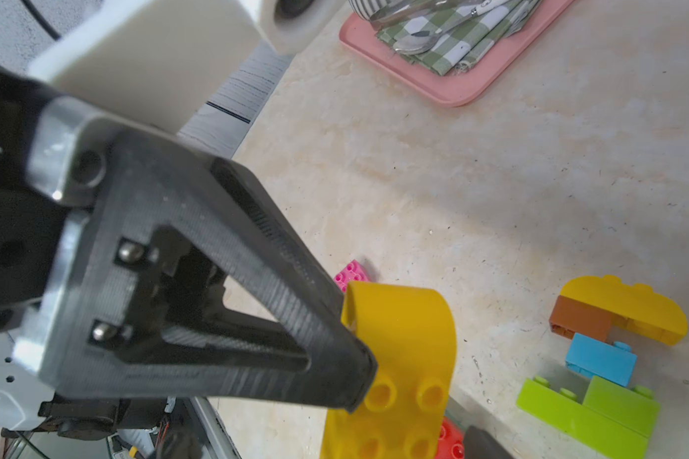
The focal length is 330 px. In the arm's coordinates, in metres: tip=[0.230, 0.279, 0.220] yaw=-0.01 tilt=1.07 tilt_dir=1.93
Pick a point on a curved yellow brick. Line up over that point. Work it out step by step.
Curved yellow brick: pixel (655, 319)
Where the gripper would land: (336, 438)
Gap right in the image: about 0.112 m
Gap up in the image: about 0.060 m
Image right, in the arm's axes = (cos(yaw), sin(yaw)) = (cos(-0.01), sin(-0.01)) = (1.000, -0.010)
Image up, in the arm's axes = (-sin(yaw), cos(yaw)) = (0.010, 1.000)
Move = gap right * image right + gap up * image up = 0.112 * (1.000, -0.010) + 0.060 * (0.010, 1.000) = (0.113, 0.059) m
New position = tip + move = (0.230, 0.279) + (0.113, 0.059) = (0.343, 0.338) m
Distance to move = sqrt(0.113^2 + 0.059^2) = 0.127 m
Already lined up (within 0.02 m)? 0.127 >= 0.02, so no
